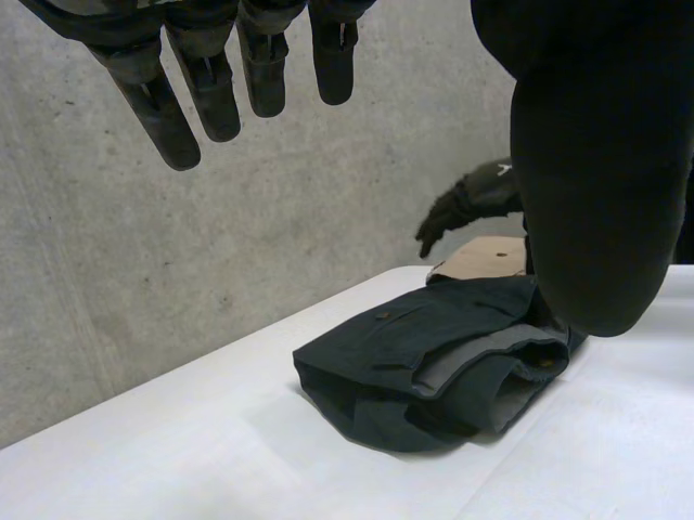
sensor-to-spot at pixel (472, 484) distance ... 30.1 centimeters
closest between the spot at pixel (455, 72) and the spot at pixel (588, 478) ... the spot at pixel (588, 478)
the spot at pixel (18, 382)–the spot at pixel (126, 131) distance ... 38.4 centimeters
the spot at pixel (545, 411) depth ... 36.3 centimeters
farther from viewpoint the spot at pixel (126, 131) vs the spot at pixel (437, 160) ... the spot at pixel (437, 160)
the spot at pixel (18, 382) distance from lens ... 56.2 centimeters
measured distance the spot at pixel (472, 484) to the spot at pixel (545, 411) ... 10.7 centimeters
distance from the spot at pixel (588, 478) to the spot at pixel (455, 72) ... 113.8 centimeters
